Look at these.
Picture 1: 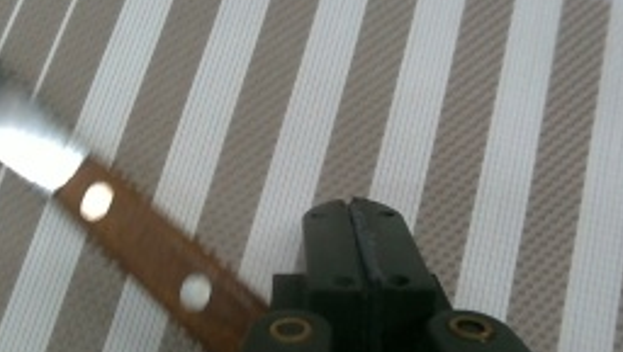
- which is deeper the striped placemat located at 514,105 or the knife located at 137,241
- the striped placemat
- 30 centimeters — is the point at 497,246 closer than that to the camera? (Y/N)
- Y
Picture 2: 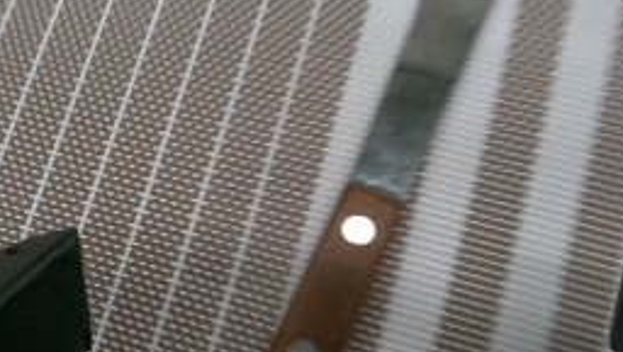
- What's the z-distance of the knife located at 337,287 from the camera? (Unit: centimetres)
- 10.7 centimeters
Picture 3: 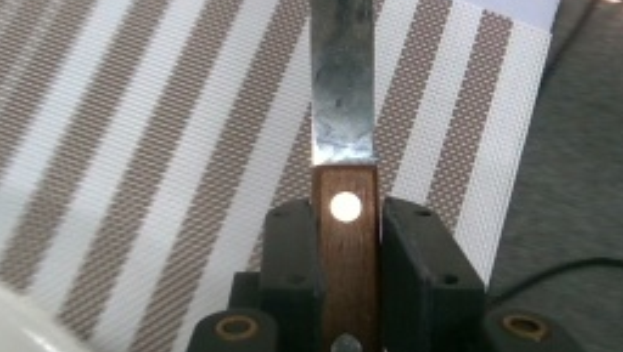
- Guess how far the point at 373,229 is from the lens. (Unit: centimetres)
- 9.4 centimeters
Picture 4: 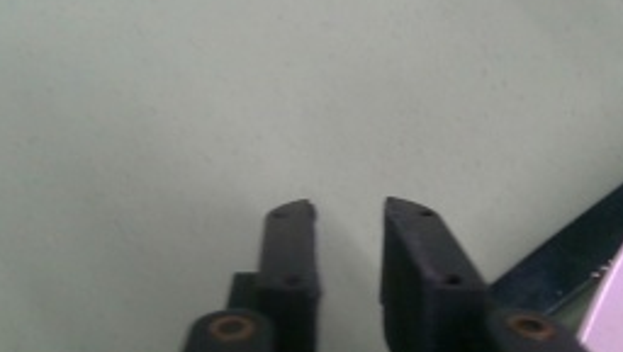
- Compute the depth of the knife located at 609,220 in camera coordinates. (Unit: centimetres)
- 13.4 centimeters
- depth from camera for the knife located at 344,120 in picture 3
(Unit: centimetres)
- 10.1 centimeters
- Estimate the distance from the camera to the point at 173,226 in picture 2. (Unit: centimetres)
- 11.9 centimeters
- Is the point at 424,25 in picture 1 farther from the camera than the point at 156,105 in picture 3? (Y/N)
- N
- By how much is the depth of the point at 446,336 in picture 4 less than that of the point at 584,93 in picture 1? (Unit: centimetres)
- 5.0 centimeters
